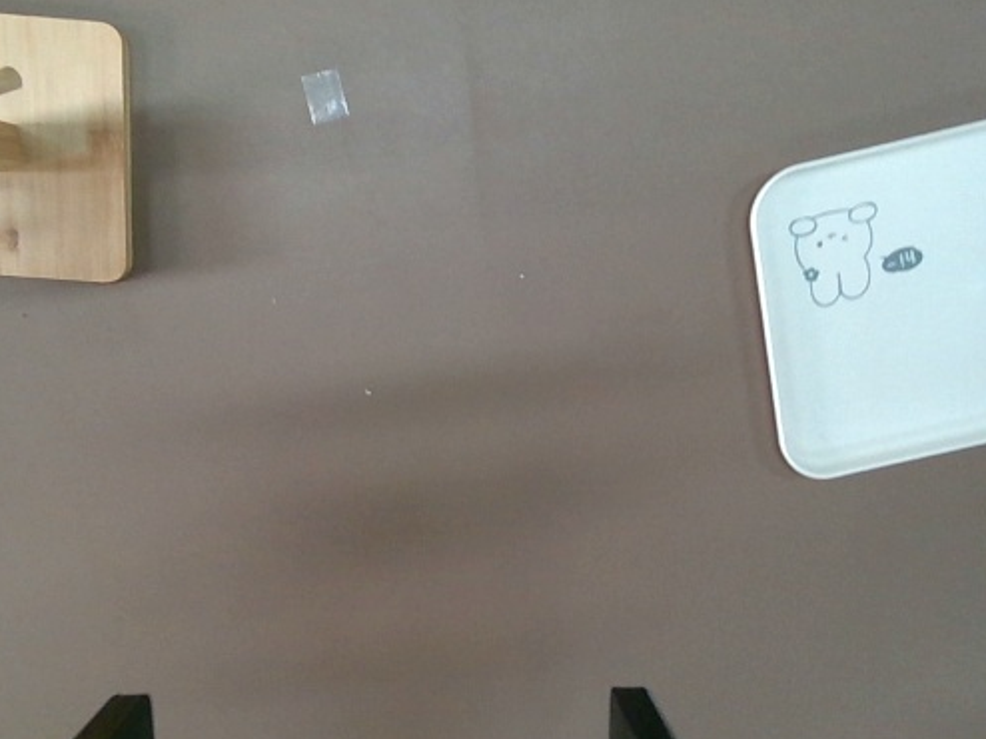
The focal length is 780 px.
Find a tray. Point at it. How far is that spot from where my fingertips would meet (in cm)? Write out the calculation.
Where the fingertips would meet: pixel (386, 708), depth ≈ 16.4 cm
Tray: pixel (911, 256), depth ≈ 52.3 cm
Ahead = object depth - fingertip depth = 52.3 - 16.4 = 35.9 cm
Right of the fingertips ≈ 33.5 cm
Down from the fingertips ≈ -17.1 cm
Total distance = √(ahead² + right² + down²) = √(35.9² + 33.5² + (-17.1)²) = 52.0 cm
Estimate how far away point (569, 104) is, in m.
0.498
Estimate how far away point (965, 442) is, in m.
0.554
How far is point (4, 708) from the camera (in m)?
0.590
